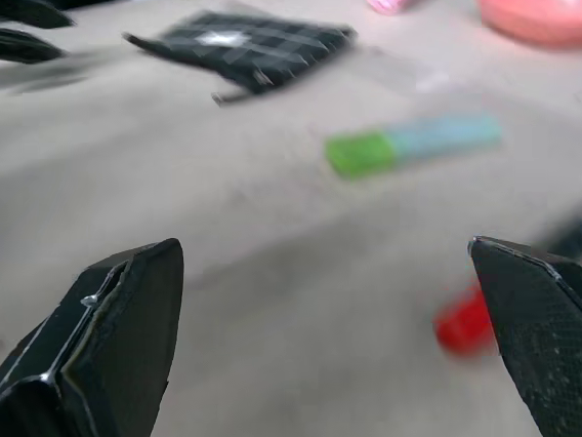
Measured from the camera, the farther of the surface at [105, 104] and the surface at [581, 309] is the surface at [105, 104].
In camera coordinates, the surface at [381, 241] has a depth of 19.5 cm.
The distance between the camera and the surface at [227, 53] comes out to 35.8 cm.
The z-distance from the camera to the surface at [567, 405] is 6.8 cm.
